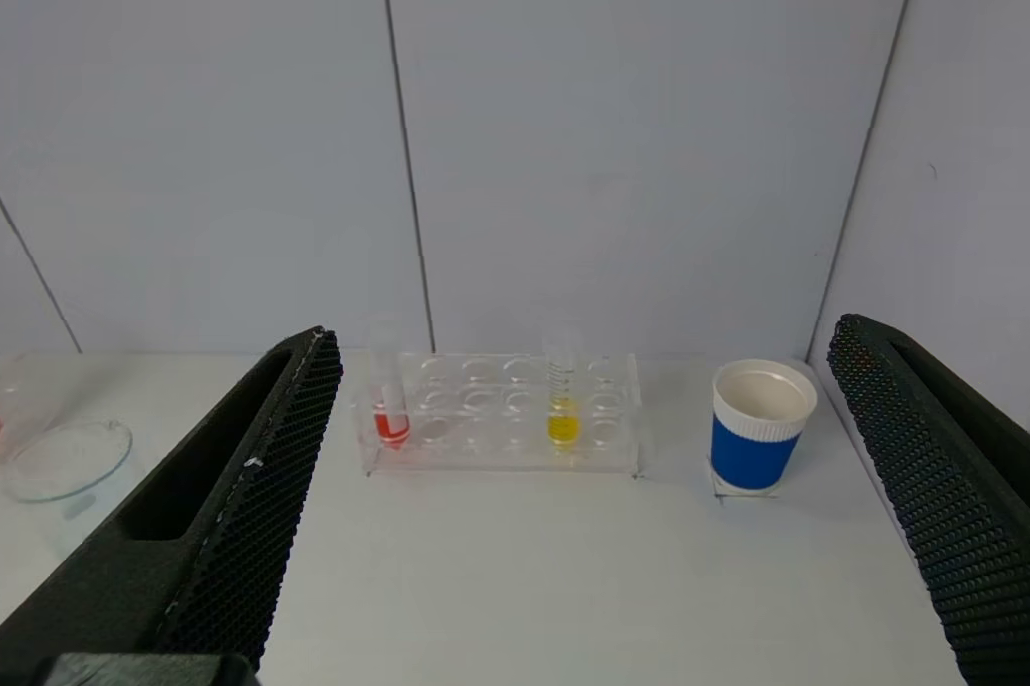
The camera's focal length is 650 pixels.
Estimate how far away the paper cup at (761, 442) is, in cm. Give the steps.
Real size ≈ 10.6 cm
Opposite edges: (759, 493), (766, 360)
Size in pixels = √((766 - 759)² + (493 - 360)²) = 133 px
Depth = focal length · real size / size in pixels = 650 · 10.6 / 133 = 51.8 cm
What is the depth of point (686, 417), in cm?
60.7
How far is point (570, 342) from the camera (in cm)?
68.6
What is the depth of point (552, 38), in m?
0.51
